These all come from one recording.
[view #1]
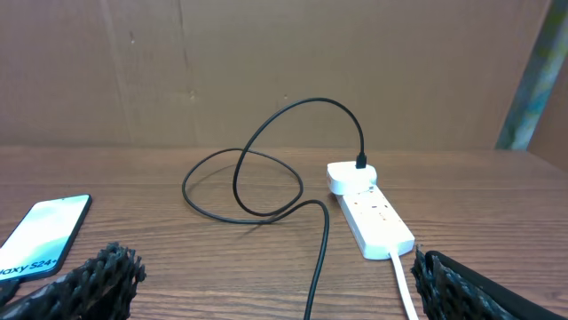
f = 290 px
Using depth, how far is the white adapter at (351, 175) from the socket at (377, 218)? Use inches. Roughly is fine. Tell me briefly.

The distance is about 3 inches.

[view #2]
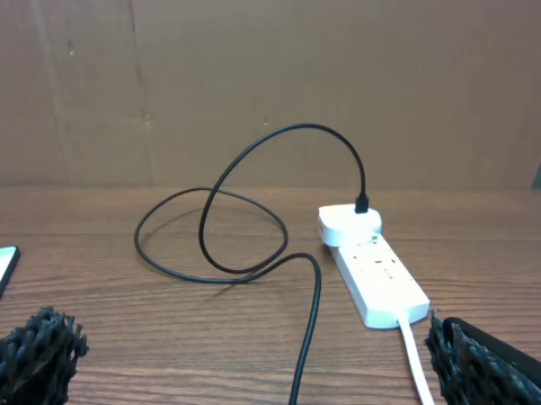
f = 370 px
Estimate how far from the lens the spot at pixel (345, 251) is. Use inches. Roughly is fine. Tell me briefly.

16 inches.

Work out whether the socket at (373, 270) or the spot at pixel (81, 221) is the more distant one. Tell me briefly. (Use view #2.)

The spot at pixel (81, 221), by depth.

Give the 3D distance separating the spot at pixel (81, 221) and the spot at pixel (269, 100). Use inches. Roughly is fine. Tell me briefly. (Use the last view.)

~13 inches

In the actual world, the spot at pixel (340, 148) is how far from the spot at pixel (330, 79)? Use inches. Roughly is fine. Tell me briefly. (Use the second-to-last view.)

About 6 inches apart.

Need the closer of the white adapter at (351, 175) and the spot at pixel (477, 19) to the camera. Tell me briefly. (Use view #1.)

Pretty sure it's the white adapter at (351, 175).

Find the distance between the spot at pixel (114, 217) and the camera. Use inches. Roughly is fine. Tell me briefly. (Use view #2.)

Somewhere near 21 inches.

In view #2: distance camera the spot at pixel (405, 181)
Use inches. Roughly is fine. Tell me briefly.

25 inches, roughly.

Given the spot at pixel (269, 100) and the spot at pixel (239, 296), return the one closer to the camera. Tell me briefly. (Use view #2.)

The spot at pixel (239, 296), I think.

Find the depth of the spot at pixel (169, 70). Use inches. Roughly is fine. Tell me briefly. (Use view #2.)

The spot at pixel (169, 70) sits about 22 inches away.

